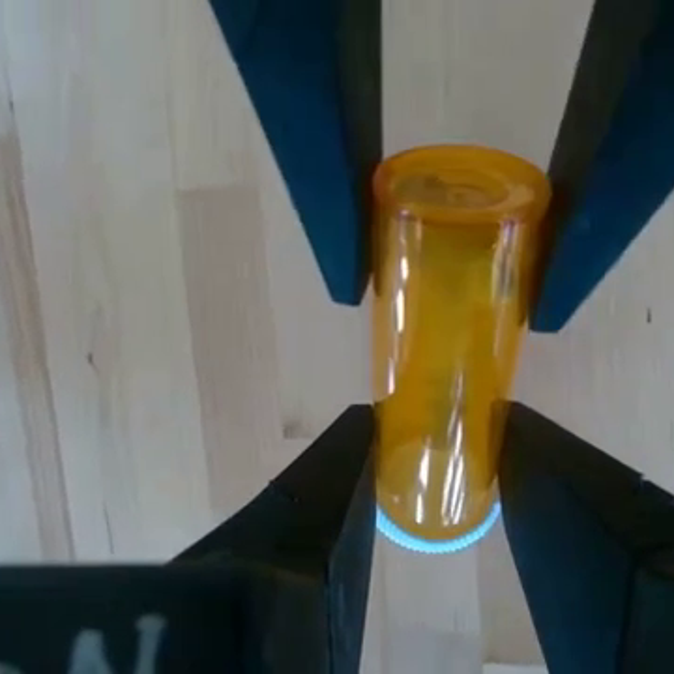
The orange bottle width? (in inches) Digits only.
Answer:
0.8
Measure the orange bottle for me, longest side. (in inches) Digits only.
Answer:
2.4
